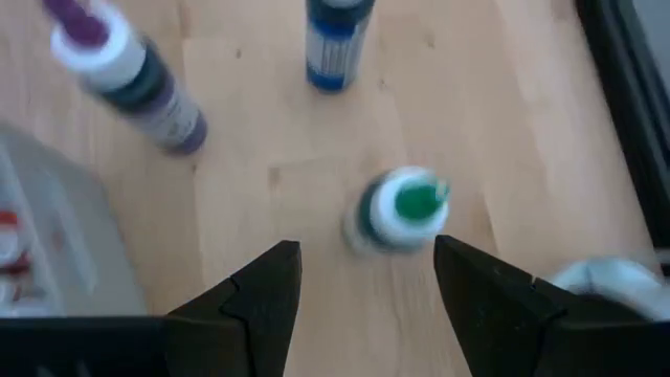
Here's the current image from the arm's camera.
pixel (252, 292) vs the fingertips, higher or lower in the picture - Lower
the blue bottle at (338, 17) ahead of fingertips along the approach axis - 3.1 inches
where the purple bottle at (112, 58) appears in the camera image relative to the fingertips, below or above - Above
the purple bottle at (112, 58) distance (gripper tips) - 4.6 inches
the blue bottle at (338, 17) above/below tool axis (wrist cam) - Up: 3.0 inches
